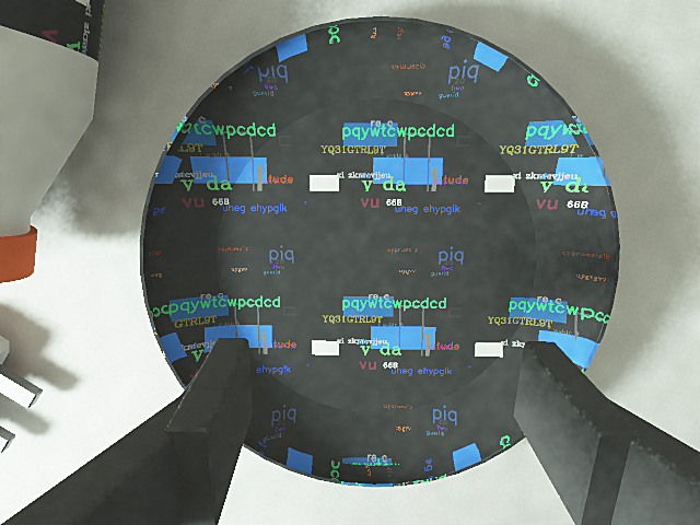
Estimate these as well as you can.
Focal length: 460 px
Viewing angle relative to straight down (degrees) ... 11°
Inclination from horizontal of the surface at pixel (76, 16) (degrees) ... 81°
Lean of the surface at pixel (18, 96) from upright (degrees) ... 38°
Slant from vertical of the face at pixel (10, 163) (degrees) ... 30°
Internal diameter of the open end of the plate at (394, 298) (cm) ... 14.7 centimeters
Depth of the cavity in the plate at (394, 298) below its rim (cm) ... 1.4 centimeters
